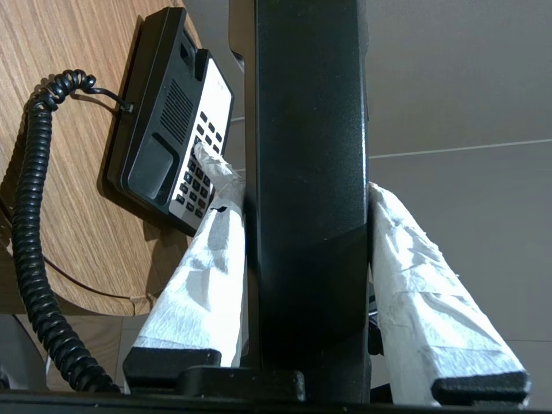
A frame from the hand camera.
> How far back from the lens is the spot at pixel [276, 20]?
9.6 cm
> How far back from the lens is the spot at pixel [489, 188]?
97.7 cm
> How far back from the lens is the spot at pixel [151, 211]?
37.6 cm
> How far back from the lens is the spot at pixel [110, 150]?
35.1 cm
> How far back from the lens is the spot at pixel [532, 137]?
99.0 cm
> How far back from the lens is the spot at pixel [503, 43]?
70.9 cm
